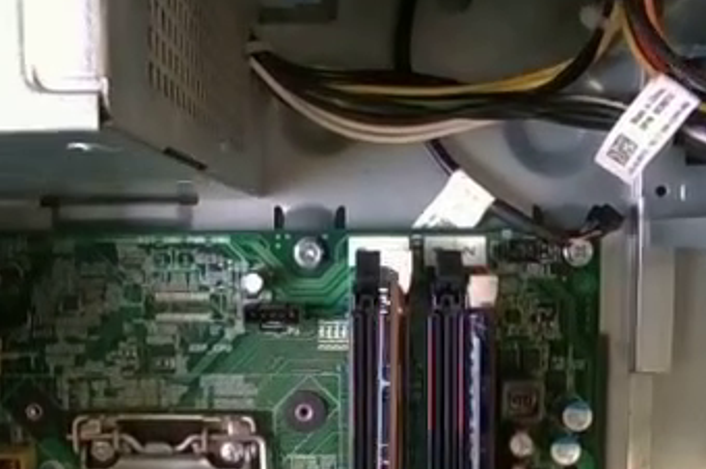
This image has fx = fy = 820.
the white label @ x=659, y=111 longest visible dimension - 1.0 inches
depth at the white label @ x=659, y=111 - 7.5 inches
